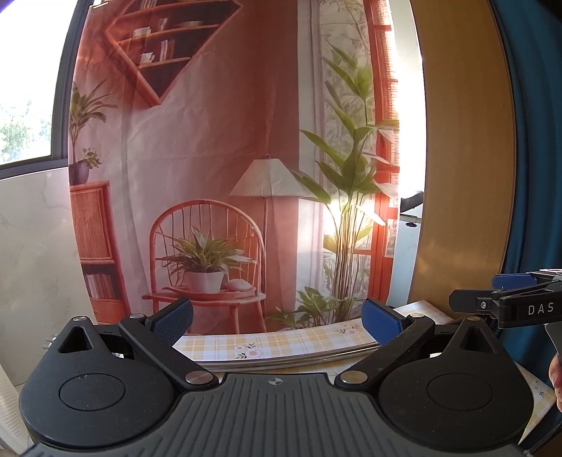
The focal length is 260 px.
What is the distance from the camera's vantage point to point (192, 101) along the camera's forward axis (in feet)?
2.413

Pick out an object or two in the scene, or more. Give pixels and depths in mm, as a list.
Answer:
- wooden panel (463, 158): 623 mm
- yellow checked cloth (267, 342): 621 mm

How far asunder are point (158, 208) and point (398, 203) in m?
0.850

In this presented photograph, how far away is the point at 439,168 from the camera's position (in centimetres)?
68.9

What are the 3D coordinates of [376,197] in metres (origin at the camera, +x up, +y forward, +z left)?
(0.144, 0.881, -0.356)

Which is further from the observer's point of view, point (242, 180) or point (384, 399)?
point (242, 180)

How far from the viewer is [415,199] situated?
1022 mm

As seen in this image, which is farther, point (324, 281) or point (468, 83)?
point (324, 281)

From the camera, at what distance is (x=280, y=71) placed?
0.737 metres

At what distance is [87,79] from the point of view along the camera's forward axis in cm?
65.3

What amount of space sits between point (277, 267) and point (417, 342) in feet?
2.791

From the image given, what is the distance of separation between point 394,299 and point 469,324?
1053 mm

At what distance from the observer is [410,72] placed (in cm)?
80.3

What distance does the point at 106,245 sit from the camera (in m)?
0.819

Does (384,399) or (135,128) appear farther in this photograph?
(135,128)

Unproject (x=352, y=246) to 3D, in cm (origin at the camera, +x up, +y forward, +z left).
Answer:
(-3.3, 92.1, -27.6)

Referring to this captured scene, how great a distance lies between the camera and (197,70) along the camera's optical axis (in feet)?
2.316

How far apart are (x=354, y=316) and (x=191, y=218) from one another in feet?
2.340
